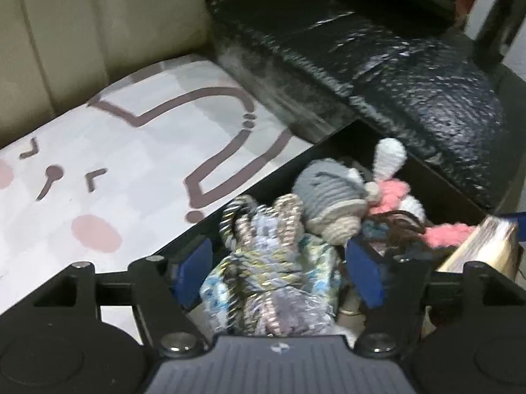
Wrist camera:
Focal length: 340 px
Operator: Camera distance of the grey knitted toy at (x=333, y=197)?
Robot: Somewhere near 22.2 cm.
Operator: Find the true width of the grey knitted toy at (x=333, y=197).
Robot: About 5.2 cm across.
